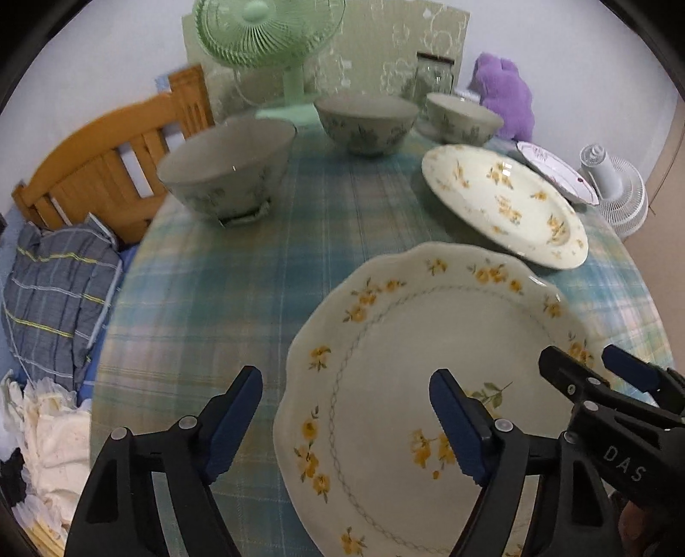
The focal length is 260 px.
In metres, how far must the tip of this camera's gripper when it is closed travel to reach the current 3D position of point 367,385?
0.03

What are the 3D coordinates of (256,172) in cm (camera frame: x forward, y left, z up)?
(16.7, 6.4, 9.1)

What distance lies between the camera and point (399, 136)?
0.830 feet

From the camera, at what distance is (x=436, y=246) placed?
0.18 m

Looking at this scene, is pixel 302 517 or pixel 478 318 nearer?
pixel 302 517

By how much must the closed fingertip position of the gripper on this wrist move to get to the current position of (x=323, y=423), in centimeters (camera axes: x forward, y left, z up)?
(-0.4, 1.2, -3.1)

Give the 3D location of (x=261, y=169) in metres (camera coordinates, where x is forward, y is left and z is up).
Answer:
(0.167, 0.061, 0.093)

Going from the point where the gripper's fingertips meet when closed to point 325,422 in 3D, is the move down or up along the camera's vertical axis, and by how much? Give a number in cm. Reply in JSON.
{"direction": "down", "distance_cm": 3.1}

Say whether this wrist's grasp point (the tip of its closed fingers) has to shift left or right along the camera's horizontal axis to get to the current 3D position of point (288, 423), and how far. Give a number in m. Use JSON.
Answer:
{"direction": "left", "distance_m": 0.028}

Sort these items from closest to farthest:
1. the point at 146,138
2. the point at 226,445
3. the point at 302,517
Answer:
1. the point at 226,445
2. the point at 302,517
3. the point at 146,138

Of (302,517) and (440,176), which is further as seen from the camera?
(440,176)

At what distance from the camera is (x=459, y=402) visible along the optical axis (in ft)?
0.27

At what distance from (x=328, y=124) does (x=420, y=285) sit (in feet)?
0.68

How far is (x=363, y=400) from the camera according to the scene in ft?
0.47

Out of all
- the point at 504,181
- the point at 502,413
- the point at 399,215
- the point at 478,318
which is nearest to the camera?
the point at 502,413

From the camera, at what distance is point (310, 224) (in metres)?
0.24

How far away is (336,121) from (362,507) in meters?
0.32

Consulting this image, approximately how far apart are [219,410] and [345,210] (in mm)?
221

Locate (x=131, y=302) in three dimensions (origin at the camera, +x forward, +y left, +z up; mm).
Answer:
(176, 190, -3)

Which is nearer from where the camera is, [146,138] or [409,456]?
[409,456]

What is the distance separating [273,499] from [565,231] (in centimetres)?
38.1

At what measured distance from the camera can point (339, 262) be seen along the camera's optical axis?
8.36 inches

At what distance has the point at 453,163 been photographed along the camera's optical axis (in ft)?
0.93

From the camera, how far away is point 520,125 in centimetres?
37.7

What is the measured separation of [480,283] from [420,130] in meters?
0.40

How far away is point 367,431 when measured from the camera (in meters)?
0.13

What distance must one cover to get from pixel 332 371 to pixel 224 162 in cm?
22.8
